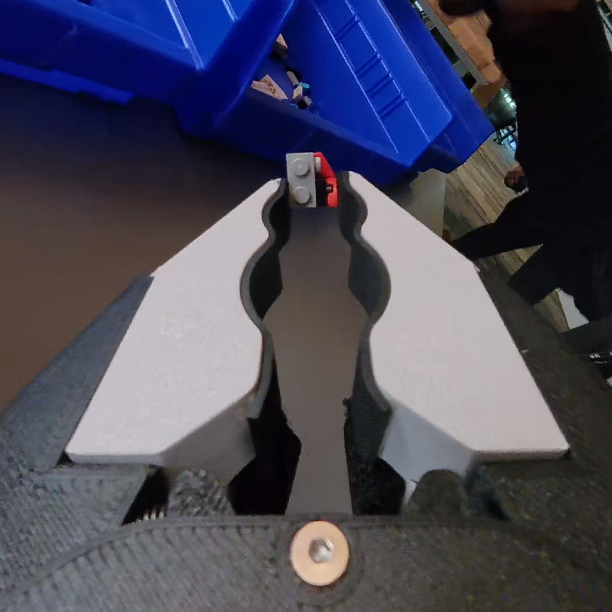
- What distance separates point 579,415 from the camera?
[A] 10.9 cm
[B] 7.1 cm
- B
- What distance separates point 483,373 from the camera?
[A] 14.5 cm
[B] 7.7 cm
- B
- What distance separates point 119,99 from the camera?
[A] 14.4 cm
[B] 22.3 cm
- B
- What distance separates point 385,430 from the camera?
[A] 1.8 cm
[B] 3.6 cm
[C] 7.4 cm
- C
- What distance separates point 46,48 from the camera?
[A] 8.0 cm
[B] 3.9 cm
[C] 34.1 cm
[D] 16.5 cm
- D
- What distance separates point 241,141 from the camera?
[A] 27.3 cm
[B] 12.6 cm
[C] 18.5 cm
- A
